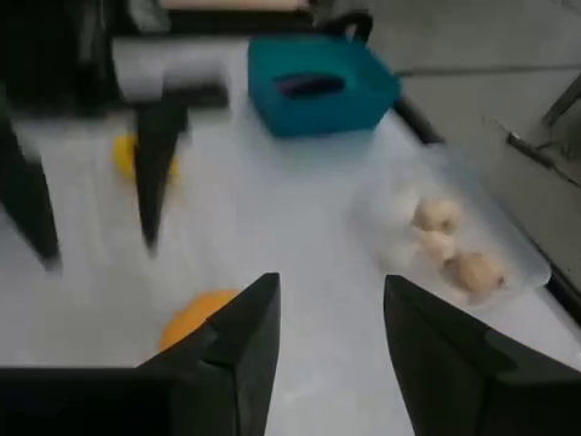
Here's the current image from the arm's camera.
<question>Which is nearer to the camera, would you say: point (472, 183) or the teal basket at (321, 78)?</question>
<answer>point (472, 183)</answer>
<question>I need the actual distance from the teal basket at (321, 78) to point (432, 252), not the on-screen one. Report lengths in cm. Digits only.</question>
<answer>28.2</answer>
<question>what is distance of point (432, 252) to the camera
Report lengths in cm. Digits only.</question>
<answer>39.7</answer>
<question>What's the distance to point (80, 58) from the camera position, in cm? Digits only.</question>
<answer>17.7</answer>
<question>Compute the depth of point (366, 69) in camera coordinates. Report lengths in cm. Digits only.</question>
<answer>57.4</answer>
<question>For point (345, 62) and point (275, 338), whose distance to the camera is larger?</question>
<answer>point (345, 62)</answer>
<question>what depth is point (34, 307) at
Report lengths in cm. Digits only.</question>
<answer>31.0</answer>
